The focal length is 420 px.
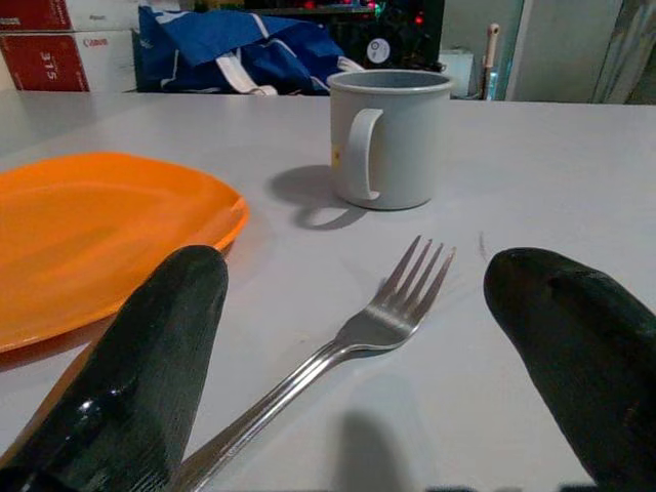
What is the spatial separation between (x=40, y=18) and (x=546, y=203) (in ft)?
2.597

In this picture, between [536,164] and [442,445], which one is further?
[536,164]

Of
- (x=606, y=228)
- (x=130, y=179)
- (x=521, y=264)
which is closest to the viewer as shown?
(x=521, y=264)

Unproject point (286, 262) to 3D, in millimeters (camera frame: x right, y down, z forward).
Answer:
(-22, 11, 220)

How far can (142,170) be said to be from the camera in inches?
12.20

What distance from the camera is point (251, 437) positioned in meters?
0.131

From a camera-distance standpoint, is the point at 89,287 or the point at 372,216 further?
the point at 372,216

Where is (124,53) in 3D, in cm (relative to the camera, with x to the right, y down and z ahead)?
(-37.9, -35.3, 77.2)

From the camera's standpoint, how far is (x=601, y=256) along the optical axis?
0.732 feet

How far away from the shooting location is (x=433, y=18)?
1.005 metres

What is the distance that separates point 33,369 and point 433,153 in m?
0.233

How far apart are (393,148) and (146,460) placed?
0.213 metres

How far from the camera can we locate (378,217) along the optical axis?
0.869ft

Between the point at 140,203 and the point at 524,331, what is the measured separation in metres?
0.256

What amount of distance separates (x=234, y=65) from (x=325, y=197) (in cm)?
52.4

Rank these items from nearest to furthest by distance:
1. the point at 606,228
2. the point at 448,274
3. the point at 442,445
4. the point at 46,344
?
the point at 442,445 → the point at 46,344 → the point at 448,274 → the point at 606,228

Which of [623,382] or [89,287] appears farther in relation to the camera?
[89,287]

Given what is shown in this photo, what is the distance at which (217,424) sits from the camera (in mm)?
135

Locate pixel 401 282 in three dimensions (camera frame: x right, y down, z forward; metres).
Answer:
(0.036, 0.019, 0.201)

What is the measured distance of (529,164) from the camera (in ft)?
1.161

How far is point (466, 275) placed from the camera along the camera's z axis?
0.208 meters

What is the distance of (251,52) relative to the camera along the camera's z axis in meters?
0.722

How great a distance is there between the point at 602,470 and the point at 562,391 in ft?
0.044
